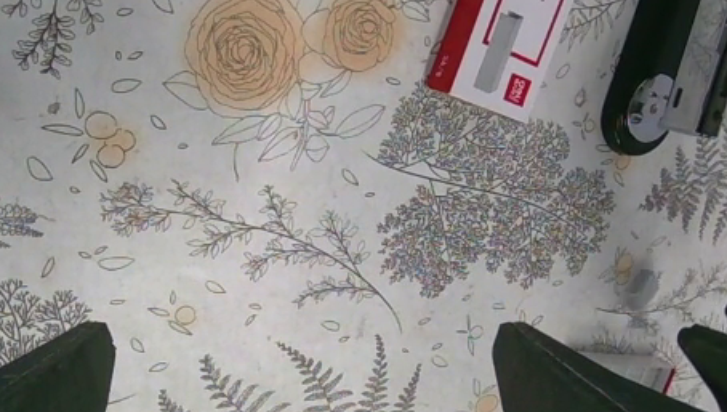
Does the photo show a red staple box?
Yes.

